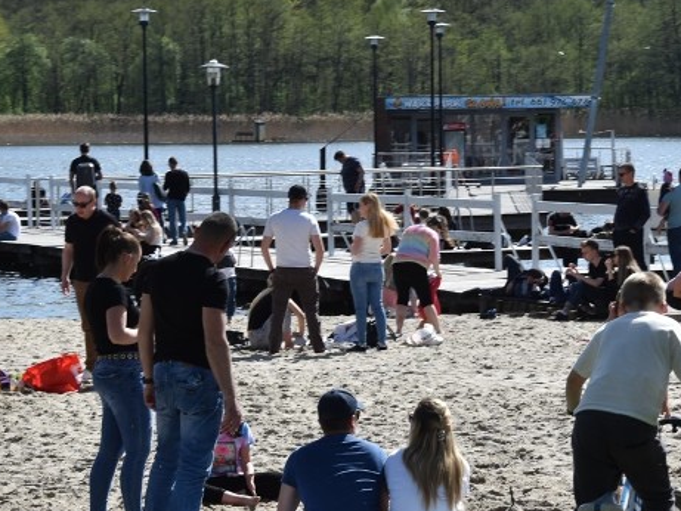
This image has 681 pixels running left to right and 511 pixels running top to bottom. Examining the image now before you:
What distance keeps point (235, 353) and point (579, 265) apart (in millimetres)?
11256

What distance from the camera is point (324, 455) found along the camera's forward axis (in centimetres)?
781

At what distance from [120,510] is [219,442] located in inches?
26.5

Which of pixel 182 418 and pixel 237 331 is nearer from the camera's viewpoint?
pixel 182 418

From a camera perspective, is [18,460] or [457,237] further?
[457,237]

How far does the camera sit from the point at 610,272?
1918 cm

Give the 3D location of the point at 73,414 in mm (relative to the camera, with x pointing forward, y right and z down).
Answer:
(13184, -2073, 1232)

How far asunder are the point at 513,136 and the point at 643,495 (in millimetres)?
47115

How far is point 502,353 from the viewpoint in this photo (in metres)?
16.4

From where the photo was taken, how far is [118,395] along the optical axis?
8.42 m

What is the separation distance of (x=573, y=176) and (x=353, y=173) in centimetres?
2389

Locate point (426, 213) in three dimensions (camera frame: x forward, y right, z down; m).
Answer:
(23.40, 1.18, -0.58)

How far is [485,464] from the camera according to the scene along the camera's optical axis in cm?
1064

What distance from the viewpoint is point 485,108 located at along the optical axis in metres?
52.0

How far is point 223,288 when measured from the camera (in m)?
7.73

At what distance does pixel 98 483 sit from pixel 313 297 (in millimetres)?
8167

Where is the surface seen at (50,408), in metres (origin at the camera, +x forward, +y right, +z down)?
(13.57, -2.31, 1.22)

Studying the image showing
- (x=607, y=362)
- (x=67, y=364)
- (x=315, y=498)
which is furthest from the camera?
(x=67, y=364)

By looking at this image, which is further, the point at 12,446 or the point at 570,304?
the point at 570,304

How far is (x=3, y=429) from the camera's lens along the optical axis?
499 inches

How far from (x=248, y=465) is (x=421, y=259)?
8270 mm

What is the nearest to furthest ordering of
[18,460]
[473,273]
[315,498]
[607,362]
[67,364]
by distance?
[607,362]
[315,498]
[18,460]
[67,364]
[473,273]

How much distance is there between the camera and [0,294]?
98.3 feet
